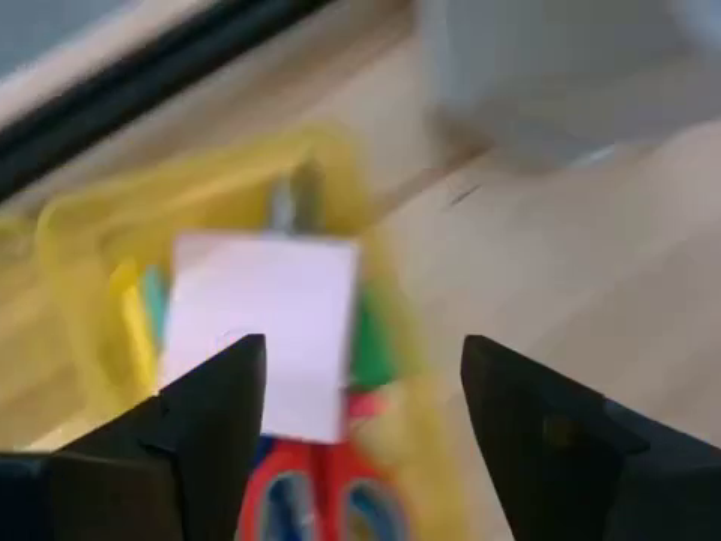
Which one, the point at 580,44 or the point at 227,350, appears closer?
the point at 227,350

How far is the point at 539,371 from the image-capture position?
0.088 m

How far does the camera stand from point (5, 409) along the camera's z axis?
200 mm

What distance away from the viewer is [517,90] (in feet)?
0.570

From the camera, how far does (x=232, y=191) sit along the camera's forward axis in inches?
8.38

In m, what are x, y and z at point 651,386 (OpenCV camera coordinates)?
(0.143, 0.057, 0.247)

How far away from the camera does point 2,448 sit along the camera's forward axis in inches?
7.86

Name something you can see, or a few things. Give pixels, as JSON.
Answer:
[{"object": "small white block", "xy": [263, 326]}]

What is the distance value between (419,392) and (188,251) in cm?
12.3

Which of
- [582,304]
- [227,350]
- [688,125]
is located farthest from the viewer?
[582,304]

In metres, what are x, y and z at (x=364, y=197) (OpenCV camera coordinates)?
(0.001, -0.033, 0.224)

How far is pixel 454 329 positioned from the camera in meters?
0.232

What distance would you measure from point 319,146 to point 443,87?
0.060m

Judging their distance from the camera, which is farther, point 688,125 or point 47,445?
point 47,445

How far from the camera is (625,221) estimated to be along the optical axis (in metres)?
0.245

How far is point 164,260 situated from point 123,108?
6.6 cm

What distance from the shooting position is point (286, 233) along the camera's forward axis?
0.209 meters

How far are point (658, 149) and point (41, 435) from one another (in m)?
0.319
